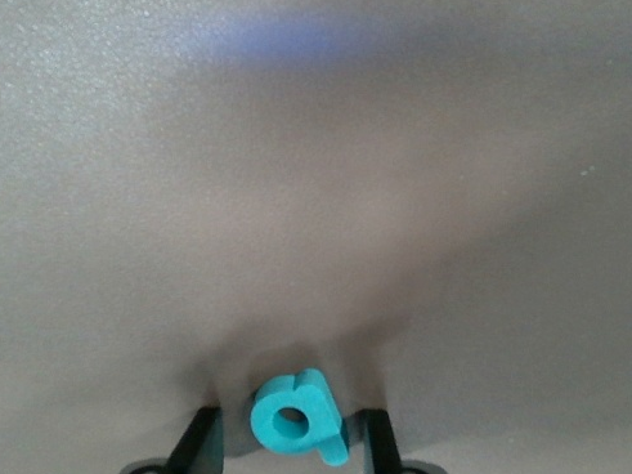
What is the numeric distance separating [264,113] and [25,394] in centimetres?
11.6

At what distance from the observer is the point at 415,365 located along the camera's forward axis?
0.15 meters

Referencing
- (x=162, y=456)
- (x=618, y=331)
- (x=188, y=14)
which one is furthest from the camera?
(x=162, y=456)

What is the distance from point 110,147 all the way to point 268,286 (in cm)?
5.5

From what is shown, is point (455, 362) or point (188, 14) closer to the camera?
point (188, 14)

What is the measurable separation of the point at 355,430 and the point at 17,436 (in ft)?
0.36

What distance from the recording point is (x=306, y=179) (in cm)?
12.9

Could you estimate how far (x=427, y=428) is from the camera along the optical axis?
0.15m

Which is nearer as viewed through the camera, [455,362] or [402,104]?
[402,104]

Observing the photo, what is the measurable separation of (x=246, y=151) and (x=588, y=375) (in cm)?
12.0

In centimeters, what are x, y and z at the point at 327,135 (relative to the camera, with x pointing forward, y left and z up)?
(12.5, -0.3, 2.5)

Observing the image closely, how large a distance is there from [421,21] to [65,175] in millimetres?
97

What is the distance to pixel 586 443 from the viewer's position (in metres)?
0.15

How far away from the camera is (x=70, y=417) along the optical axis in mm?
158

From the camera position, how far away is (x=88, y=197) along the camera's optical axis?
5.23 inches

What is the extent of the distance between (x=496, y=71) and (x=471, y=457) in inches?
4.67

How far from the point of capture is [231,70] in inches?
4.75

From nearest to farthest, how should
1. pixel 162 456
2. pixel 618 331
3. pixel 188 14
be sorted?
pixel 188 14 < pixel 618 331 < pixel 162 456

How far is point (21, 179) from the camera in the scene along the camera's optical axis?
132mm

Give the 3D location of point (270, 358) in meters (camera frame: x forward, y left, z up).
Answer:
(0.148, 0.013, -0.036)

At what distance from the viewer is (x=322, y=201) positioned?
5.14 inches

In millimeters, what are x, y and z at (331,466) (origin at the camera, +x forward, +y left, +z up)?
(161, -5, -76)

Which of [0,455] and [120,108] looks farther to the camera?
[0,455]
